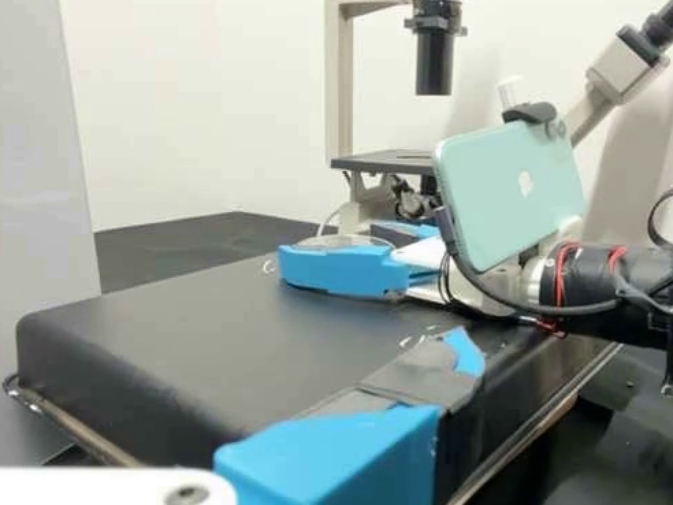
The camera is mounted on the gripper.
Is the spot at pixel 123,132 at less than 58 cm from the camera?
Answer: no
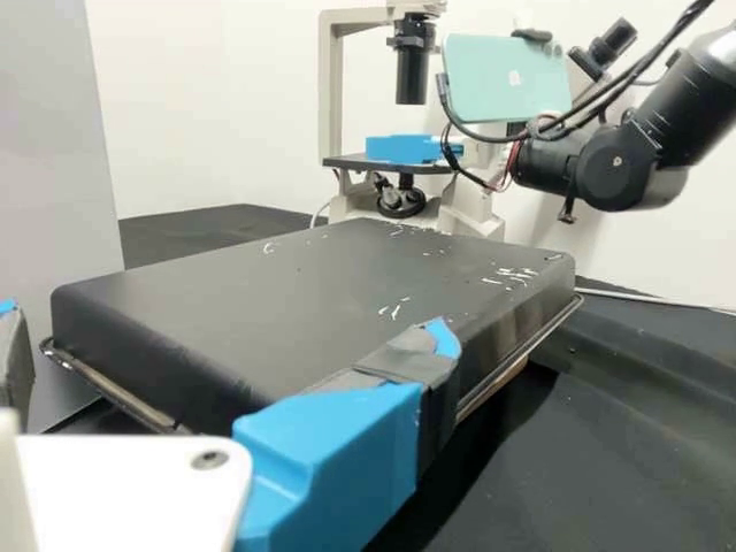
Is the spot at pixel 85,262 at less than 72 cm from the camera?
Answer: yes
